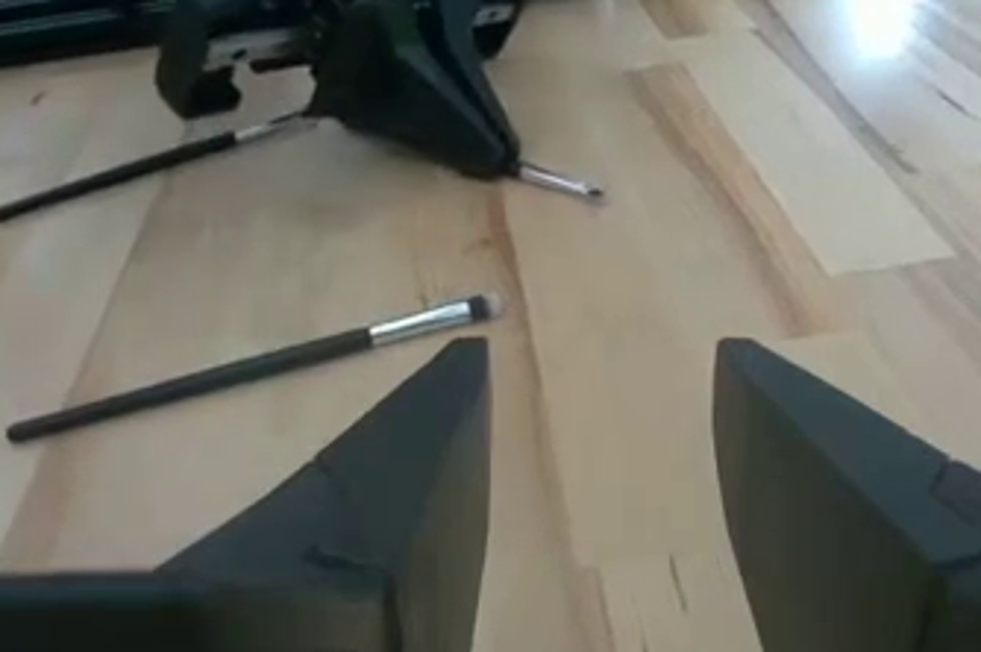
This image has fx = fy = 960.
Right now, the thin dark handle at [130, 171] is 339 millimetres from the gripper tips.
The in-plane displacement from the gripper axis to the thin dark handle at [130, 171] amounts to 174 millimetres to the left and 67 millimetres down.
